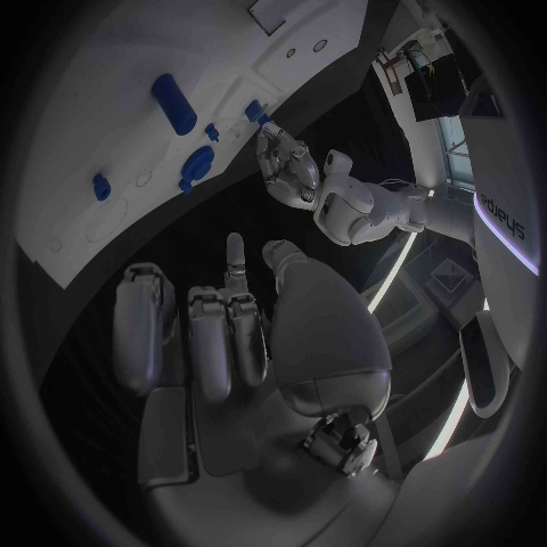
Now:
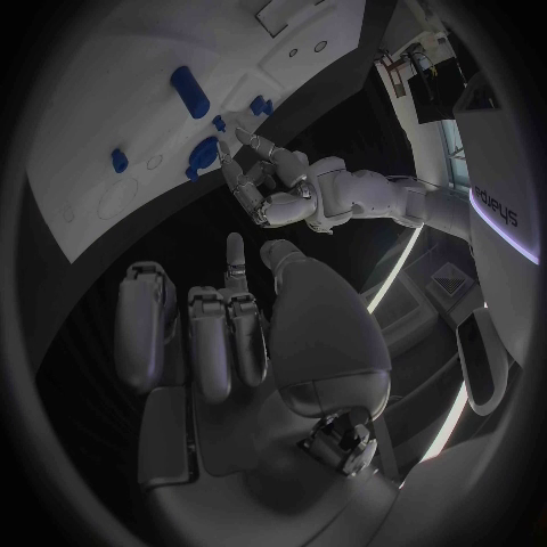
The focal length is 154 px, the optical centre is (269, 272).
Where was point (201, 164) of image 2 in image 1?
[194, 175]
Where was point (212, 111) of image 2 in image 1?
[203, 121]
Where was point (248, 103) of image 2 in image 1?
[243, 108]
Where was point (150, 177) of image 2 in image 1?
[141, 194]
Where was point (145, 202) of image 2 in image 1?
[137, 219]
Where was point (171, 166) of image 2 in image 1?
[162, 181]
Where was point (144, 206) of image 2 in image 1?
[136, 223]
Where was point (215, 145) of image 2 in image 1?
[209, 154]
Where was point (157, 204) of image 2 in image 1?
[151, 218]
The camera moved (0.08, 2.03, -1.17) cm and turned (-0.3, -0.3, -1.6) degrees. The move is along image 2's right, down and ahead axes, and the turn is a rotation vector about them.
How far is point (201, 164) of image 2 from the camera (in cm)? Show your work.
Same point in image 1: (194, 175)
Lens distortion: too large to triangulate
Estimated depth ≈ 23.0 cm
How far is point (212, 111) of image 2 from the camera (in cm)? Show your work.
Same point in image 1: (203, 121)
Lens distortion: too large to triangulate
Estimated depth ≈ 15.7 cm
